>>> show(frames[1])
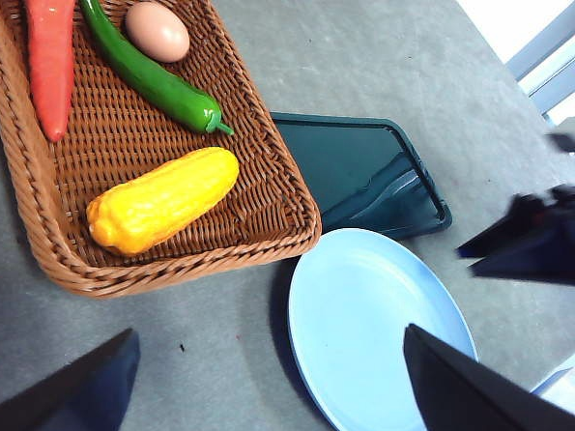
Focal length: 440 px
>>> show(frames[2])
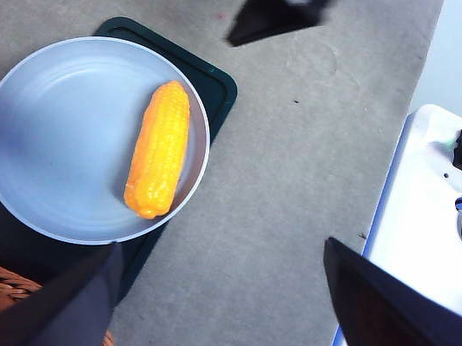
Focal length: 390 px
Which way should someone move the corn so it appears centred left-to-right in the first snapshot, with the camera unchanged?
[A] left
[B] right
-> B
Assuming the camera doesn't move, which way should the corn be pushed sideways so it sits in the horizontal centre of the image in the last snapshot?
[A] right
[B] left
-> A
